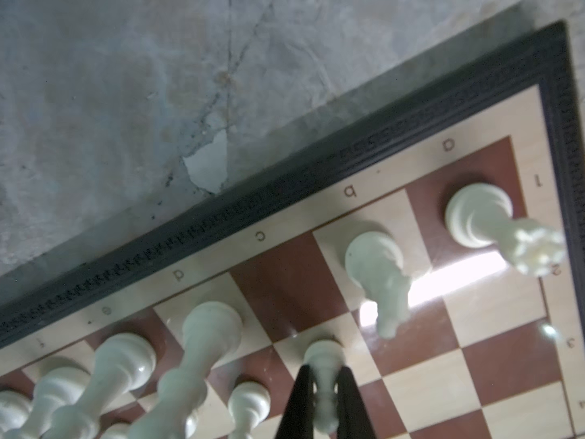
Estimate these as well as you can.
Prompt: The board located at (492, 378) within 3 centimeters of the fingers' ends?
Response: No

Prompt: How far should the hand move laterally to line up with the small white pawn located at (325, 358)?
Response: Right by 0.2 centimeters

